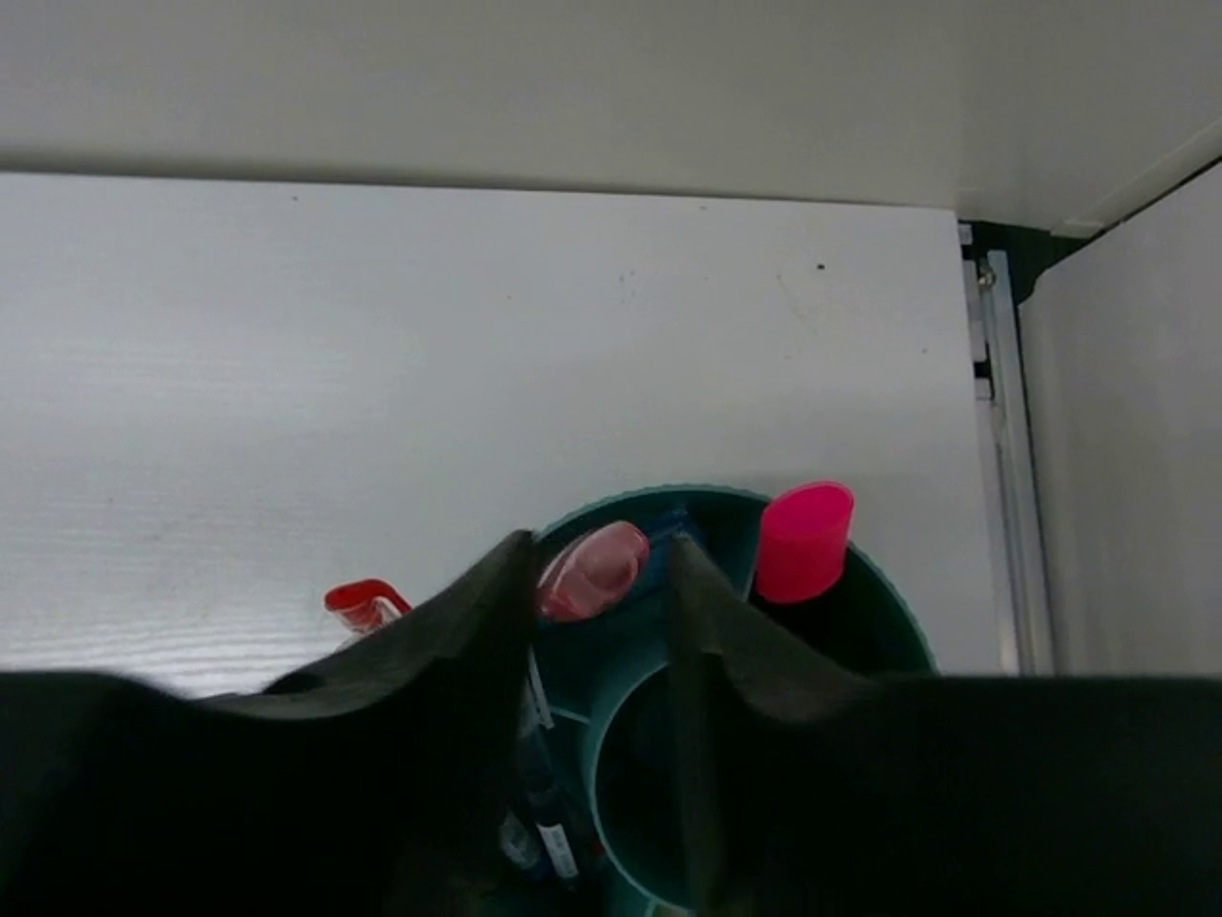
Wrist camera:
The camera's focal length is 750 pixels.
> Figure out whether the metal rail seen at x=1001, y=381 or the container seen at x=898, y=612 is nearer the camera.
container
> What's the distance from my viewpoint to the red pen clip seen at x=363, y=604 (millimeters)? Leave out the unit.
166
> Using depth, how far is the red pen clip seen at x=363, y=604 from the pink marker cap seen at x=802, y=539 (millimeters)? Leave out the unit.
108
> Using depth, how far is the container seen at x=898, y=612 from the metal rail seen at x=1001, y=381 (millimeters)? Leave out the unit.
225
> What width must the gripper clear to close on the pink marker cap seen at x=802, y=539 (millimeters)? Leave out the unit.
25
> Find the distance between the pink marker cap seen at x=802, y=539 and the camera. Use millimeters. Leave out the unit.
194
